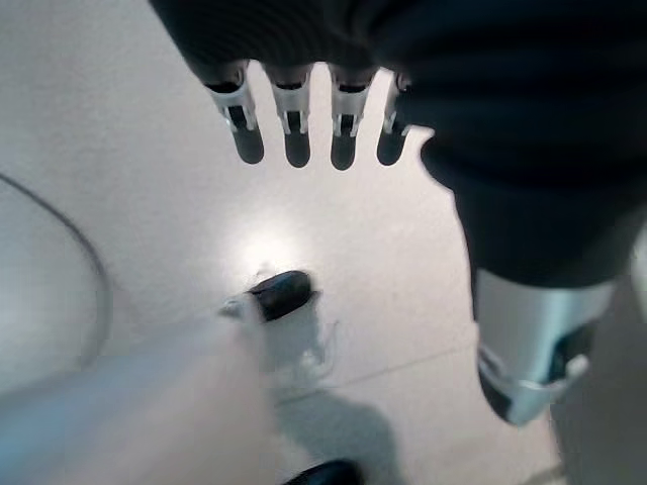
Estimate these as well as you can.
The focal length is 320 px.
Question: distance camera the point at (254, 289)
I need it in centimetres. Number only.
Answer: 56.0

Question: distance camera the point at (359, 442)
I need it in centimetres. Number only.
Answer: 53.6

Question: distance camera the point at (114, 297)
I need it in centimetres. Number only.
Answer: 54.1

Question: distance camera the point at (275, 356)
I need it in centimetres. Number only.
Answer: 54.9

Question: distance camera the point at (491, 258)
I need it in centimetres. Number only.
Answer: 7.4

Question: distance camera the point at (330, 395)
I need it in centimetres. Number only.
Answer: 54.4

